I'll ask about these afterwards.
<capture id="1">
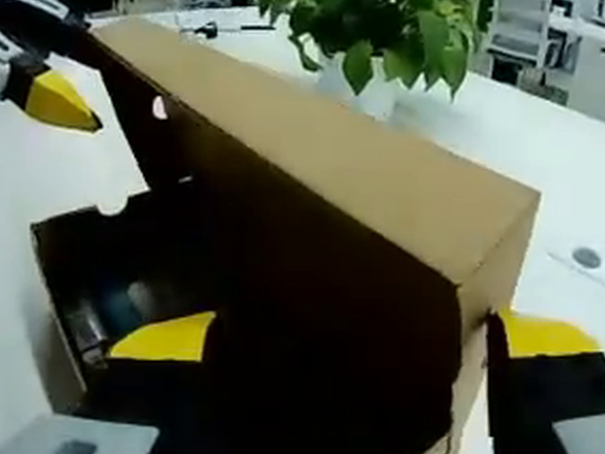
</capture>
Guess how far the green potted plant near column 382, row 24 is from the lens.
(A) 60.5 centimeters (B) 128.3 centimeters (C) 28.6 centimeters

A

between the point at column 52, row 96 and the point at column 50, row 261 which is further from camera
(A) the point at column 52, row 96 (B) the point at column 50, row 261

B

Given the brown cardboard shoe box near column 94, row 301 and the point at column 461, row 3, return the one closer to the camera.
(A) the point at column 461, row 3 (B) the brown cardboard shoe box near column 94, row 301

B

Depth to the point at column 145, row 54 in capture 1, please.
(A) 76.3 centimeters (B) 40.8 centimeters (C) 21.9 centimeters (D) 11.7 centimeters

C

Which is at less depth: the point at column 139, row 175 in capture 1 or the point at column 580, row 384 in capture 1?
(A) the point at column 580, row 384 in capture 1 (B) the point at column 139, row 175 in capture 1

A

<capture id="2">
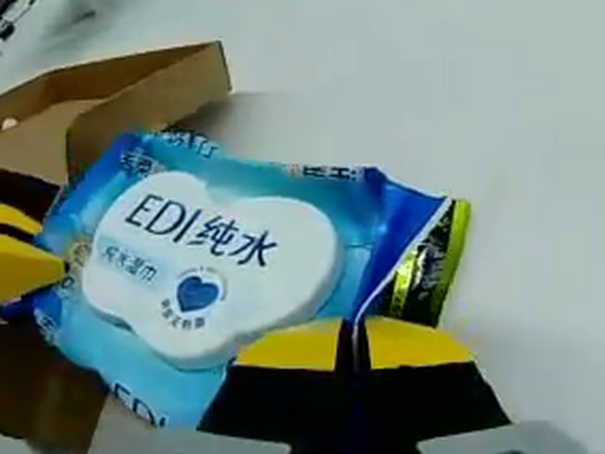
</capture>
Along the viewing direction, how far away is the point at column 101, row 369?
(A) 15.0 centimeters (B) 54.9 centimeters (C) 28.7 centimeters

A

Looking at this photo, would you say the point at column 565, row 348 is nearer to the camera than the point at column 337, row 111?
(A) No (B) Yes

B

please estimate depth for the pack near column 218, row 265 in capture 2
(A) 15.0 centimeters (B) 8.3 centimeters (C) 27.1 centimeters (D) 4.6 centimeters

A

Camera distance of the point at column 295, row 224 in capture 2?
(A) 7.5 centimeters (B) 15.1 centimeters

B

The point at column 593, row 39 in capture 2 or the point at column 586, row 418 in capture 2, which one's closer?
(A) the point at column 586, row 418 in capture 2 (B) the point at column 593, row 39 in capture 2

A

